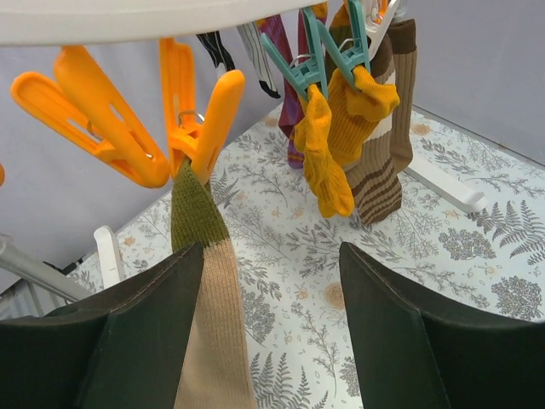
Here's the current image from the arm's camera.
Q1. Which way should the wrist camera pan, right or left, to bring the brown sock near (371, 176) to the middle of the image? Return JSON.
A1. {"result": "right"}

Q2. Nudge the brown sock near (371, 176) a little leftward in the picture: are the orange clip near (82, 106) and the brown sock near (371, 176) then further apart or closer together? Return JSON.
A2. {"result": "closer together"}

